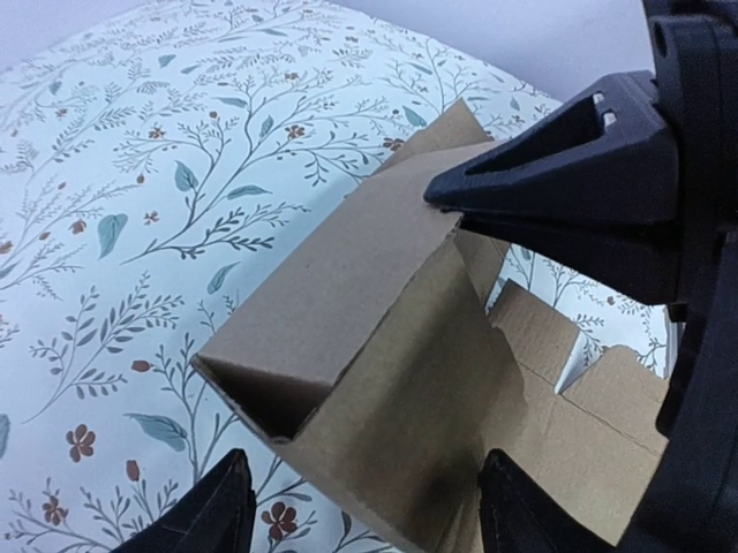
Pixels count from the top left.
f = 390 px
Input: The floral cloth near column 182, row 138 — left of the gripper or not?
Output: Yes
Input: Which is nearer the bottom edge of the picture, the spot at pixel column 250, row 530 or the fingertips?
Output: The spot at pixel column 250, row 530
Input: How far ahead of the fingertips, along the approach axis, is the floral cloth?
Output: 208 mm
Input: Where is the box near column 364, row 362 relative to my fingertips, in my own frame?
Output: Left 0 mm, up 35 mm, forward 4 mm
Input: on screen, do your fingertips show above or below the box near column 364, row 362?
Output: Below
